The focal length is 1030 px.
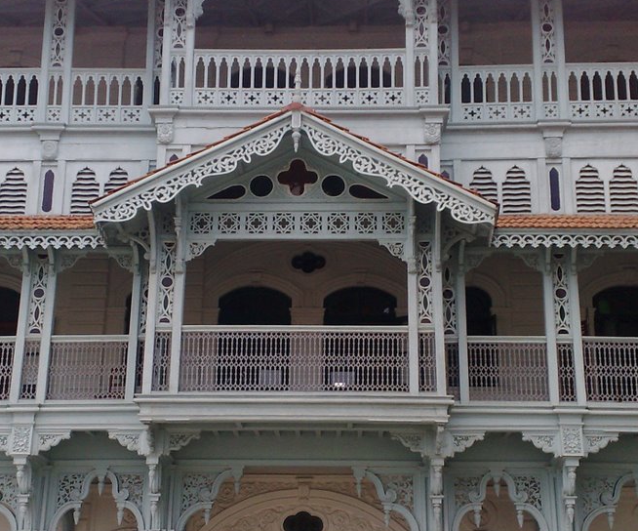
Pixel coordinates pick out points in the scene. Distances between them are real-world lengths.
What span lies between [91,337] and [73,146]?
3.95 meters

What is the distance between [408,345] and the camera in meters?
15.2

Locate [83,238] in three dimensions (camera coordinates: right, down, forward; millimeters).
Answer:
(-3574, -404, 15643)

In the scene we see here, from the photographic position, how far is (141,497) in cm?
1546

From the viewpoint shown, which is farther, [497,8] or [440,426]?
[497,8]

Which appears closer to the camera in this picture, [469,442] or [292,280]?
[469,442]

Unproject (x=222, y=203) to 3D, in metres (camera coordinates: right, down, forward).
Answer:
(-1.45, -0.93, 15.61)

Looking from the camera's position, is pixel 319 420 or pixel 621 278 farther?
pixel 621 278

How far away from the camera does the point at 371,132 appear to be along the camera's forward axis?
17119mm

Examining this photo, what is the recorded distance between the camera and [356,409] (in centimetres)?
1442

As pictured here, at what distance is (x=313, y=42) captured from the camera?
19822mm

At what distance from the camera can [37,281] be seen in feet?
53.0

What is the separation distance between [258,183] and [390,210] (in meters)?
2.07

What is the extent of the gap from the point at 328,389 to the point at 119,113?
6411mm

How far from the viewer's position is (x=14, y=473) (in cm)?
1572

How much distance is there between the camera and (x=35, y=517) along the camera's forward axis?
50.4 feet

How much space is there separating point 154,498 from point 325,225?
15.6ft

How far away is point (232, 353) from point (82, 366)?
91.6 inches

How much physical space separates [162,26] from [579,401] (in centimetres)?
957

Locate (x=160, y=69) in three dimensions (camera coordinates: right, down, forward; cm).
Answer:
(-273, -336, 1789)

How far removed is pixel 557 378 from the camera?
49.5ft
